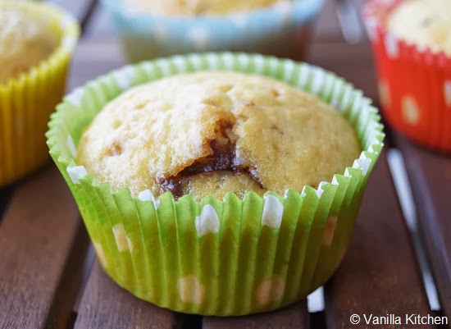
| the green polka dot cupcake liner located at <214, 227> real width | 2.3 inches |
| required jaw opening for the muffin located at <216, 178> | 2.5 inches |
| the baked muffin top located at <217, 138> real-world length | 2.3 inches |
